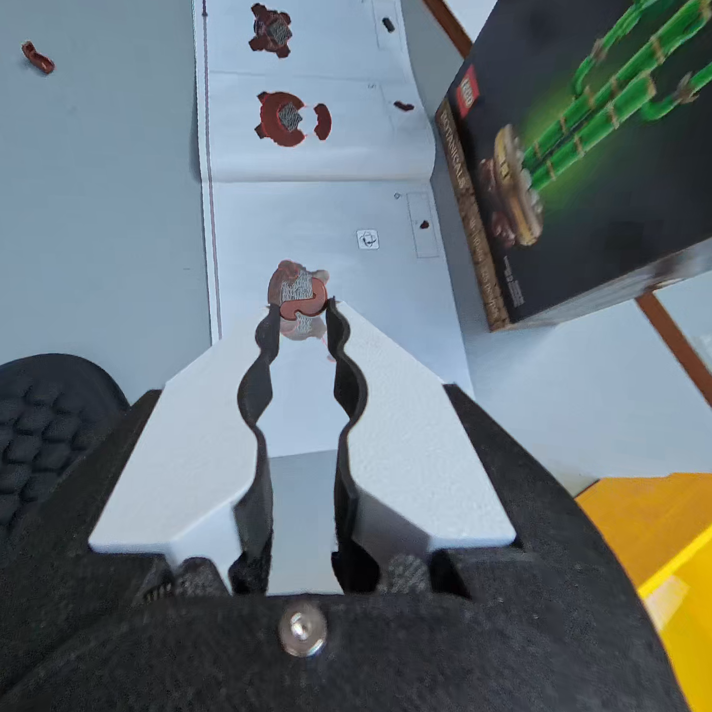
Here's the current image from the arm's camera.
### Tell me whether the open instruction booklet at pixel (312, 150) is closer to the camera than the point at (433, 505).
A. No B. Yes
A.

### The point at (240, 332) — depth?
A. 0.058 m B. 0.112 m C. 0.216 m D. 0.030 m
B.

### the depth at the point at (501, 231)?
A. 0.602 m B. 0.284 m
B.

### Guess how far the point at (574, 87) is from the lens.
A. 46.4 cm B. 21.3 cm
B.

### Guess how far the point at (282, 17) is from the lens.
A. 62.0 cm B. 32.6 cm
B.

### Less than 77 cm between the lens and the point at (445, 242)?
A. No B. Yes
B.

